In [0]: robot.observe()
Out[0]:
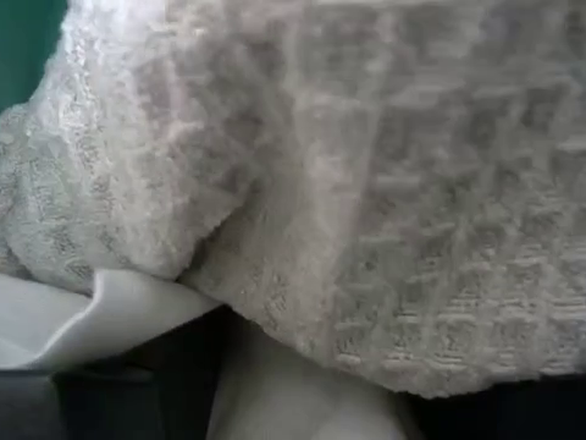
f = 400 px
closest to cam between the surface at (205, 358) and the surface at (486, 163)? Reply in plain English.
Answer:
The surface at (486, 163) is nearer.
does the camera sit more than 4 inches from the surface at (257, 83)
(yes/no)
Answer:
No.
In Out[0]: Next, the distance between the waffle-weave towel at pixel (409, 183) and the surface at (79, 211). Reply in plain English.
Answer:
It comes to 2.1 inches.
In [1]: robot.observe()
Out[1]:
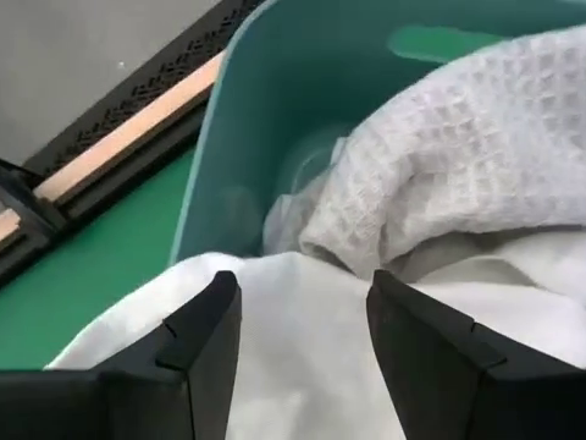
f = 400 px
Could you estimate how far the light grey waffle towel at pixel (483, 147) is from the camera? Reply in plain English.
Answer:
5.7 inches.
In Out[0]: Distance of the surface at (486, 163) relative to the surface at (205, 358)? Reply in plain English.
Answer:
Estimated: 2.4 inches.
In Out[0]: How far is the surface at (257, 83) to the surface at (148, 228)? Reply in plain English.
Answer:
Close to 1.0 inches.
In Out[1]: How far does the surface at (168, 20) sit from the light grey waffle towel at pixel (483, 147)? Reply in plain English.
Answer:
Somewhere around 51.0 inches.
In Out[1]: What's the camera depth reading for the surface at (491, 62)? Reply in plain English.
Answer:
About 5.7 inches.
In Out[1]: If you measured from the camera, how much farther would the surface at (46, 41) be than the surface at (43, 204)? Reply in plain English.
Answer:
Looks like 38.0 inches.
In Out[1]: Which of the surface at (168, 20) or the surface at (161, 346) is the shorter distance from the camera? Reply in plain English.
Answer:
The surface at (161, 346) is the nearer one.
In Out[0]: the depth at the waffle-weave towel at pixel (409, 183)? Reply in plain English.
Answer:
Roughly 2.1 inches.
